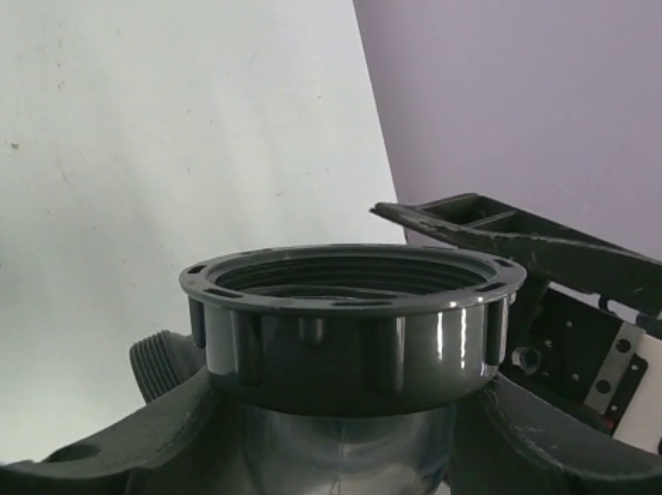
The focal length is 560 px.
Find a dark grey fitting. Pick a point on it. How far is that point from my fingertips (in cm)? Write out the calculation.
Where the fingertips would meet: at (348, 337), depth ≈ 14.9 cm
Dark grey fitting: at (333, 330), depth ≈ 8.9 cm
Ahead = object depth - fingertip depth = 8.9 - 14.9 = -6.0 cm
Right of the fingertips ≈ -0.2 cm
Down from the fingertips ≈ -0.8 cm
Distance = √(ahead² + right² + down²) = √((-6.0)² + (-0.2)² + (-0.8)²) = 6.1 cm
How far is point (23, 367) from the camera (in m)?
0.343
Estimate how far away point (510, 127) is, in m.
0.759
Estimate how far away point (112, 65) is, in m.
0.415
